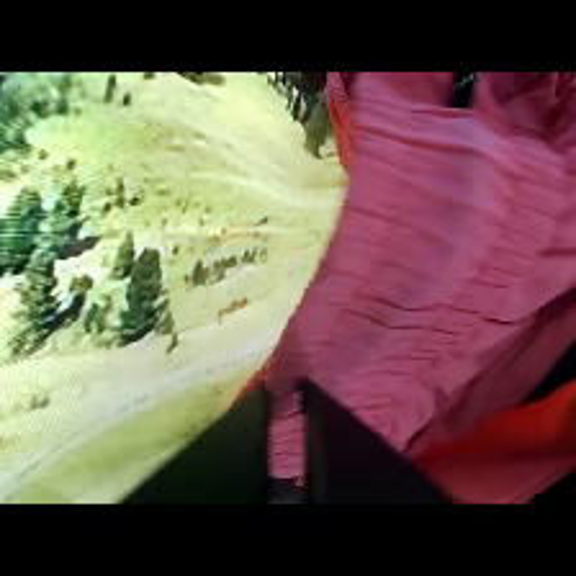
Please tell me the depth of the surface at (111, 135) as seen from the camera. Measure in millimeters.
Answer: ~120 millimeters
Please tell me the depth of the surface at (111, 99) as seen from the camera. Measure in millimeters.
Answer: ~118 millimeters
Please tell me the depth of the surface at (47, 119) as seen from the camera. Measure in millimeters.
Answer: ~111 millimeters
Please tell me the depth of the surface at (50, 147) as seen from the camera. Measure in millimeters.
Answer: ~113 millimeters
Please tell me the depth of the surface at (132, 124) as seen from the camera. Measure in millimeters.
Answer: ~123 millimeters
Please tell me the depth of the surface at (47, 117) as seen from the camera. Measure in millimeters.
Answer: ~111 millimeters
